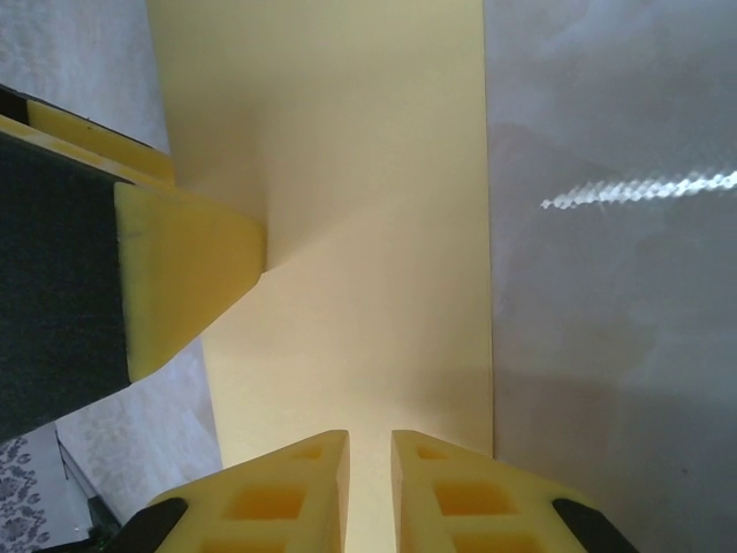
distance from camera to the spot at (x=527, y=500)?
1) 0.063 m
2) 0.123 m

1

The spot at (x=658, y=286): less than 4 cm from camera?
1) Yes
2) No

2

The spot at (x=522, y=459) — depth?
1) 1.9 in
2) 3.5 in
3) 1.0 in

2

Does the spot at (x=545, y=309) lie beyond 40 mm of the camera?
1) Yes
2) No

1

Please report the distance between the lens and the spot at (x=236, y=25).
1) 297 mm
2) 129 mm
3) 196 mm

2

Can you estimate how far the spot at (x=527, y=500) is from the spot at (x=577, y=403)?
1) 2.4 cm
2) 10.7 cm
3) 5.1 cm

1

